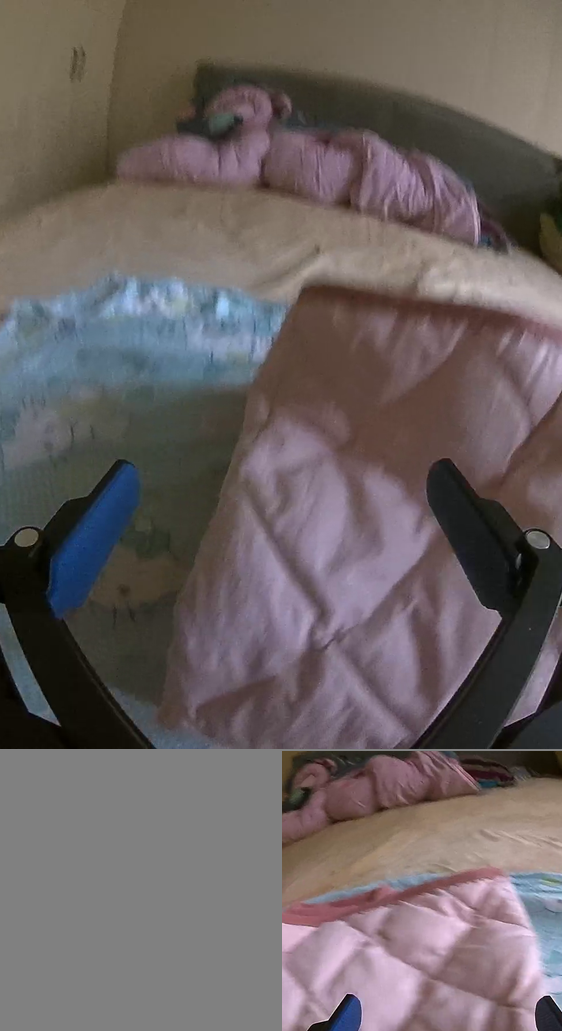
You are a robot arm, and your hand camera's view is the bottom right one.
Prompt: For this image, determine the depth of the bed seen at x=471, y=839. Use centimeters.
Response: around 61.0 cm

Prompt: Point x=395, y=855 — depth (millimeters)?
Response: around 623 mm

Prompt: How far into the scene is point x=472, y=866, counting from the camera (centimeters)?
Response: around 48.1 cm

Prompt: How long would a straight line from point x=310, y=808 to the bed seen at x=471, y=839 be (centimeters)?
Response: around 106.0 cm

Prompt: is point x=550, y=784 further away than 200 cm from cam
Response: nope

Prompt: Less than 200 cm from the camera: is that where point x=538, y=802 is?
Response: yep

